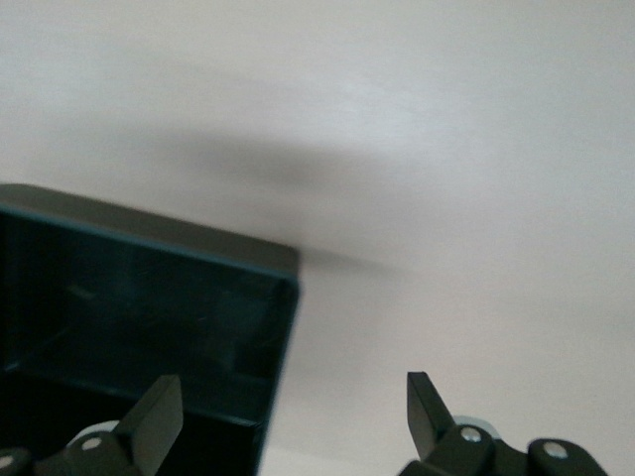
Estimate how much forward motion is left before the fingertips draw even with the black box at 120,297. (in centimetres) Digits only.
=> 25.2
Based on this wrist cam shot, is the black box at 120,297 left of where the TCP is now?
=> yep
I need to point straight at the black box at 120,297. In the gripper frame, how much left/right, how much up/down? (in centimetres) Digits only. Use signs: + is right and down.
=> [-20.4, 3.2]
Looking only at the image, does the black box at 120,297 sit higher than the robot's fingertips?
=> yep
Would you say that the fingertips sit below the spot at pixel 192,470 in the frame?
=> nope
